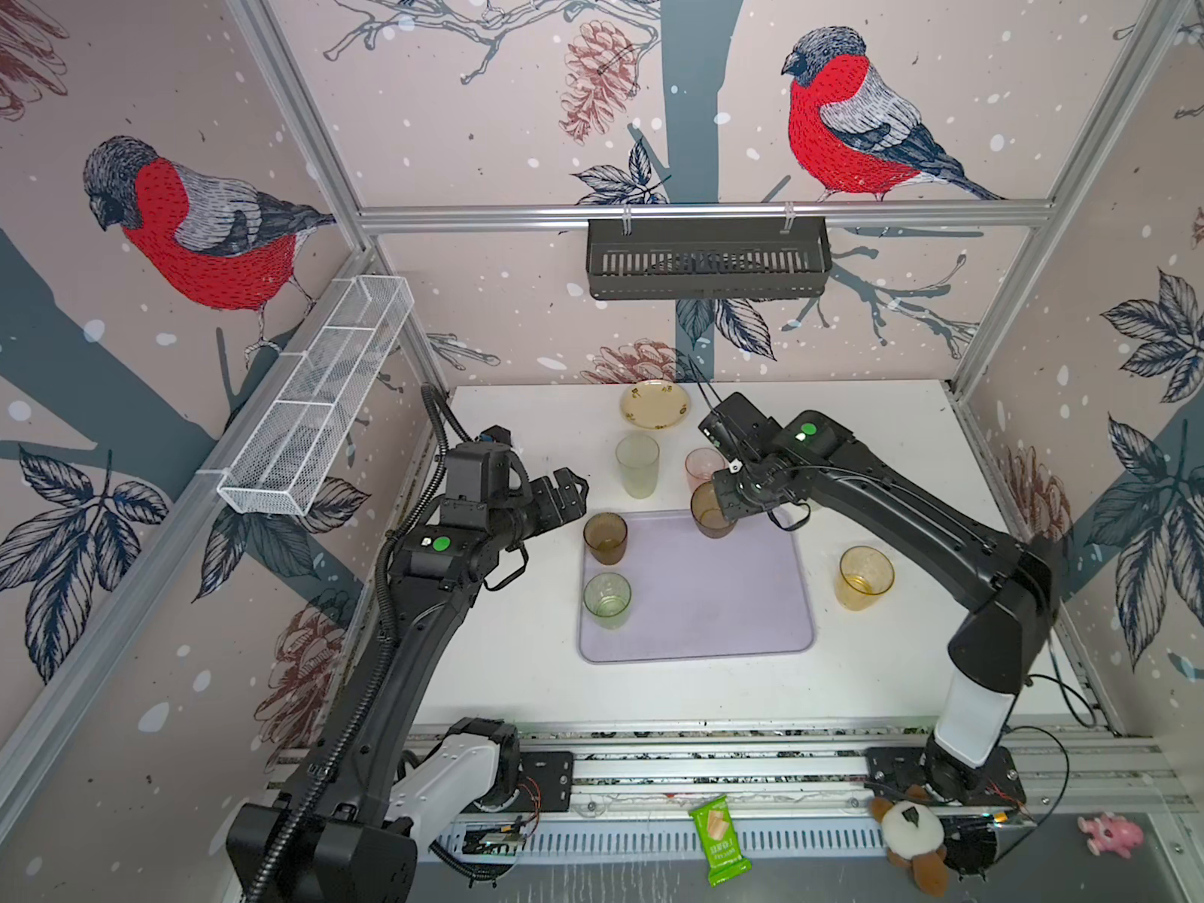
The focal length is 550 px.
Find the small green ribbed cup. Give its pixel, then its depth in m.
(606, 594), 0.907 m
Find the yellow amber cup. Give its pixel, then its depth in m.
(863, 577), 0.929 m
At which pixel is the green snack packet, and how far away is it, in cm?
(715, 822), 70.1 cm
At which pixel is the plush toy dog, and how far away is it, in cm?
(913, 834), 68.0 cm
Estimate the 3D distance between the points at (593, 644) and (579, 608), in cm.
6.2
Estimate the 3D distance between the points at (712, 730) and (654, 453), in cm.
44.7
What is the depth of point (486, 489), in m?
0.571
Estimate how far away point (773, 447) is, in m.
0.554
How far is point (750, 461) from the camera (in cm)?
61.5
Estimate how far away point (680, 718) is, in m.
0.808
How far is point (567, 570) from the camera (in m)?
0.947
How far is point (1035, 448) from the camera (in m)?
1.015
